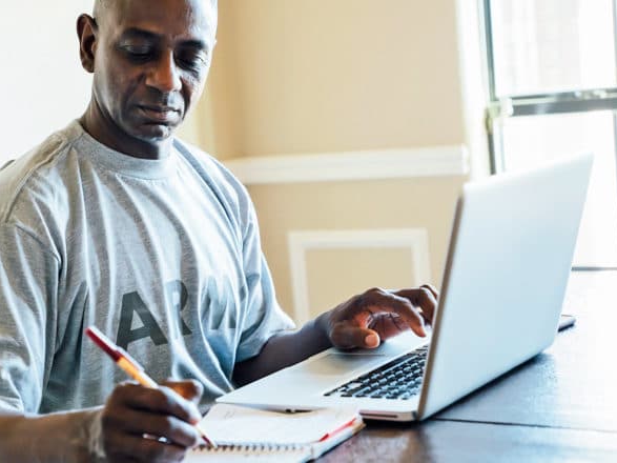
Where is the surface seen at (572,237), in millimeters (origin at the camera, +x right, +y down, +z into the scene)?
(330, 7, 1364)

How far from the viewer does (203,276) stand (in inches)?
59.9

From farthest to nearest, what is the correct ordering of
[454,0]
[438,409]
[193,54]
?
[454,0] → [193,54] → [438,409]

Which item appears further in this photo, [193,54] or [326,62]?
[326,62]

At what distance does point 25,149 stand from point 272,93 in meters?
0.95

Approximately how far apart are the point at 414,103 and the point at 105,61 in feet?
5.33

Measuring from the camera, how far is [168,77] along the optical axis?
55.3 inches

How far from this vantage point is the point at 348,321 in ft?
4.75

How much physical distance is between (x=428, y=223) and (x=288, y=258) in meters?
0.45

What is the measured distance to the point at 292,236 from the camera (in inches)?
125

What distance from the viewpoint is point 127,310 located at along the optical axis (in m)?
1.40

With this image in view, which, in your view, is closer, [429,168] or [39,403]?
[39,403]

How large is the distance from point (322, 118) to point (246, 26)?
356mm

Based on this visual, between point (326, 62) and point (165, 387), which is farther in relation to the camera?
point (326, 62)

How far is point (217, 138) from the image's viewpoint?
309 cm

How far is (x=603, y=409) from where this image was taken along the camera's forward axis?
1.15 m

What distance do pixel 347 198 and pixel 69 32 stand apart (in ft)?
3.03

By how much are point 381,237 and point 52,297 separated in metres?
1.81

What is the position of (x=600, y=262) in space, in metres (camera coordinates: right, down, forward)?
(0.80, 0.08, 2.97)

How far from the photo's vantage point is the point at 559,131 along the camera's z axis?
9.69 feet

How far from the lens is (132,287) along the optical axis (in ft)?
4.64

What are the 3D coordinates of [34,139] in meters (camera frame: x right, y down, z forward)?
(-0.61, -0.20, 2.41)

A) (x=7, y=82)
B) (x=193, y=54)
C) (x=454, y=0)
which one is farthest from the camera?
(x=454, y=0)
